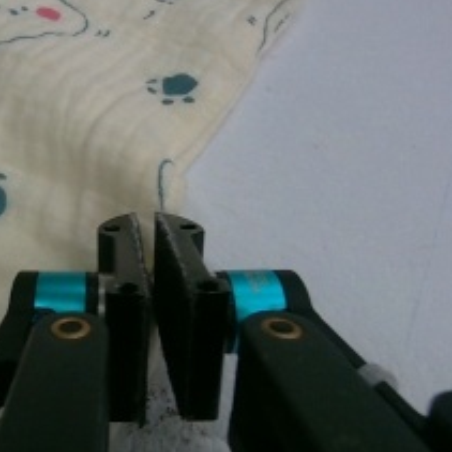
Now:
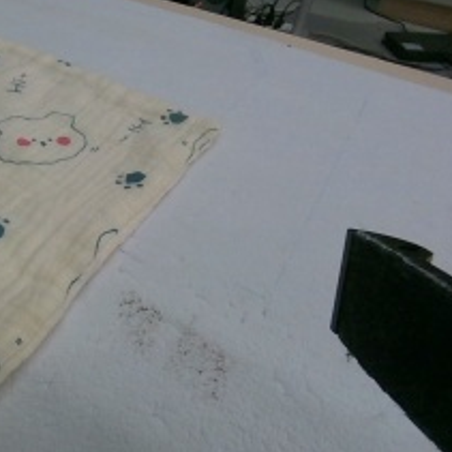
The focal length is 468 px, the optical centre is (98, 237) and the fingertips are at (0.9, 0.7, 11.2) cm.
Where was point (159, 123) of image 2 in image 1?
out of view
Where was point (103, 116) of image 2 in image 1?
out of view
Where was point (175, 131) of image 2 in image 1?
[234, 1]
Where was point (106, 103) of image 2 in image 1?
out of view
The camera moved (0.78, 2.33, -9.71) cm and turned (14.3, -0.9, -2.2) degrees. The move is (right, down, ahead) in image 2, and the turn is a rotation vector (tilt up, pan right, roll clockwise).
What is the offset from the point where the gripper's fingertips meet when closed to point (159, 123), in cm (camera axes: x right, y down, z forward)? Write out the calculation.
Same point in image 1: out of view, so can't triangulate
Depth ≈ 28.4 cm
Right of the camera = (x − centre x) × depth / focal length = (159 − 98) × 28.4 / 468 = 3.7 cm
Down from the camera = (y − centre y) × depth / focal length = (123 − 237) × 28.4 / 468 = -6.9 cm
From the fingertips = (right, down, depth) − fingertips = (3.7, -6.9, 28.4) − (0.9, 0.7, 11.2) = (2.8, -7.6, 17.2) cm
Would closing now pinch that exact spot? no
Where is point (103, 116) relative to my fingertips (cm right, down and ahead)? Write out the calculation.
Same point in image 1: out of view, so can't triangulate
Depth ≈ 28.6 cm
Right of the camera = (x − centre x) × depth / focal length = (103 − 98) × 28.6 / 468 = 0.3 cm
Down from the camera = (y − centre y) × depth / focal length = (116 − 237) × 28.6 / 468 = -7.4 cm
From the fingertips = (right, down, depth) − fingertips = (0.3, -7.4, 28.6) − (0.9, 0.7, 11.2) = (-0.6, -8.1, 17.4) cm
Would closing now pinch that exact spot? no
